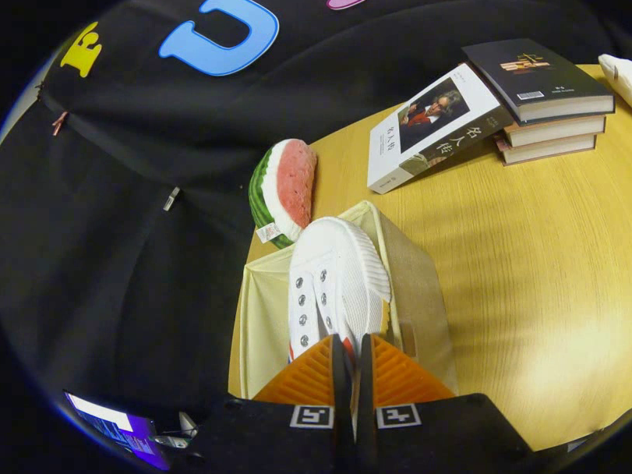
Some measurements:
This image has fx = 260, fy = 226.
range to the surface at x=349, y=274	6.0 inches
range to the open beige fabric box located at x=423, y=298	8.5 inches
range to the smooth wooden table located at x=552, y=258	8.0 inches
